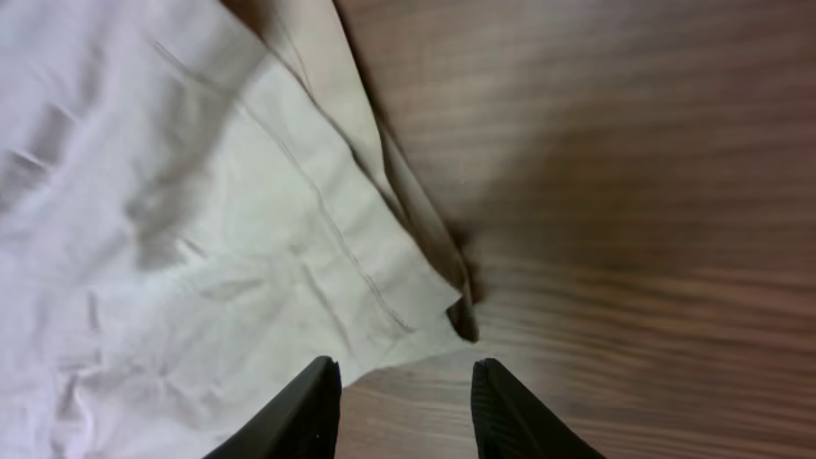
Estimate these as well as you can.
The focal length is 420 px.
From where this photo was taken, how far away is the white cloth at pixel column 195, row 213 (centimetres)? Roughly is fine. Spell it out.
twenty-four centimetres

